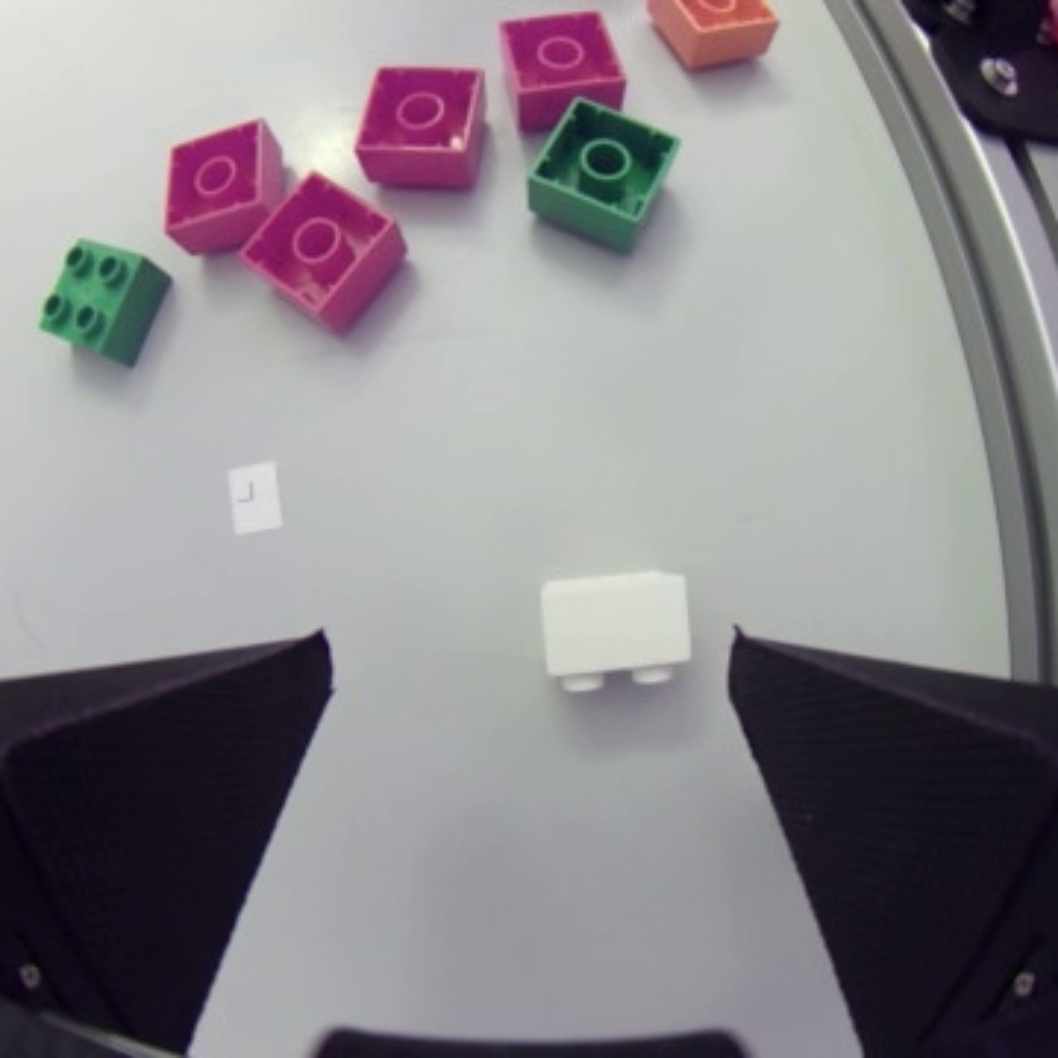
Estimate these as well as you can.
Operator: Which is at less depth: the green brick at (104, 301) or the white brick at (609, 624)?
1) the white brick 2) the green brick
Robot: 1) the white brick
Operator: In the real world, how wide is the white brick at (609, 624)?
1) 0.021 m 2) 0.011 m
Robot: 1) 0.021 m
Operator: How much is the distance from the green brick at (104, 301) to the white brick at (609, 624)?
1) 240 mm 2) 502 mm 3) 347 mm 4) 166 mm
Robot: 4) 166 mm
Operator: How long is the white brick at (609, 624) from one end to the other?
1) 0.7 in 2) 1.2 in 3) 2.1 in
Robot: 2) 1.2 in
